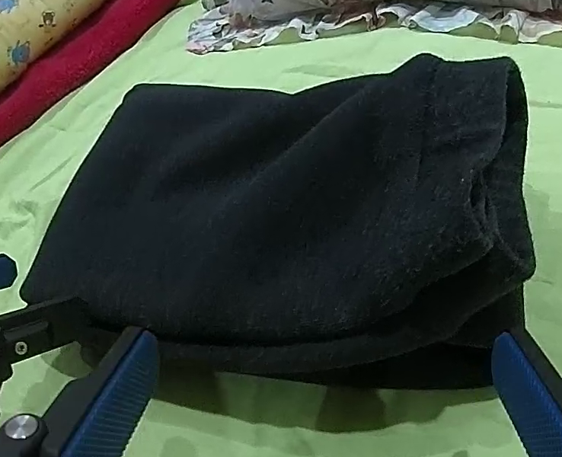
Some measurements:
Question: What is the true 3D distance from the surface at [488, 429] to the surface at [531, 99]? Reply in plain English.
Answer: The distance separating the surface at [488, 429] and the surface at [531, 99] is roughly 21 centimetres.

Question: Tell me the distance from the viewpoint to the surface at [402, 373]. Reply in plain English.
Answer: The range from the camera to the surface at [402, 373] is 17 centimetres.

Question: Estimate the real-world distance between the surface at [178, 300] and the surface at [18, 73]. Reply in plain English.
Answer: Between the surface at [178, 300] and the surface at [18, 73], the distance is 54 centimetres.

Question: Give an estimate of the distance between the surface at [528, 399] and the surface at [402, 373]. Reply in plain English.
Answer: The Euclidean distance from the surface at [528, 399] to the surface at [402, 373] measures 8 centimetres.

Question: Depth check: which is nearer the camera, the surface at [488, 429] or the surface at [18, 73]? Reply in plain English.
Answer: Comparing how far the surface at [488, 429] and the surface at [18, 73] are from the camera, the nearer is the surface at [488, 429].

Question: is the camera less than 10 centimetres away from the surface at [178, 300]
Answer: no

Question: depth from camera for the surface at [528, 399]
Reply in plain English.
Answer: From the lens, the surface at [528, 399] is about 9 centimetres away.

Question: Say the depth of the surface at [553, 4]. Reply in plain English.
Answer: From where the picture was taken, the surface at [553, 4] is about 30 centimetres away.

